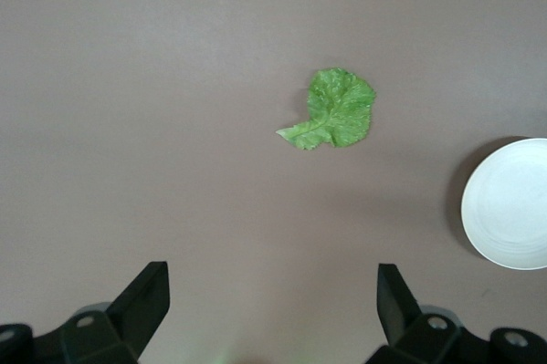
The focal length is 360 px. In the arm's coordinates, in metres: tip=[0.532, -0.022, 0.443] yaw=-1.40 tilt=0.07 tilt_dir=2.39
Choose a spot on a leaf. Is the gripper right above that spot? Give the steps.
Leaf: at (341, 98)
Going straight down, the gripper lands at: (304, 151)
Offset right in the image ≈ 0.062 m
Offset up in the image ≈ 0.090 m
Image right, in the arm's axes = (cos(yaw), sin(yaw)) = (cos(-1.40), sin(-1.40)) = (0.170, -0.985)
Image up, in the arm's axes = (-sin(yaw), cos(yaw)) = (0.985, 0.170)
Move = offset right · image right + offset up · image up = 0.062 · (0.170, -0.985) + 0.090 · (0.985, 0.170) = (0.099, -0.046) m
Target = tip + move = (0.532, -0.022) + (0.099, -0.046) = (0.631, -0.068) m
Distance to move = √(0.099² + (-0.046)²) = 0.109 m
Lined up (within 0.02 m)? 0.109 ≥ 0.02, so no
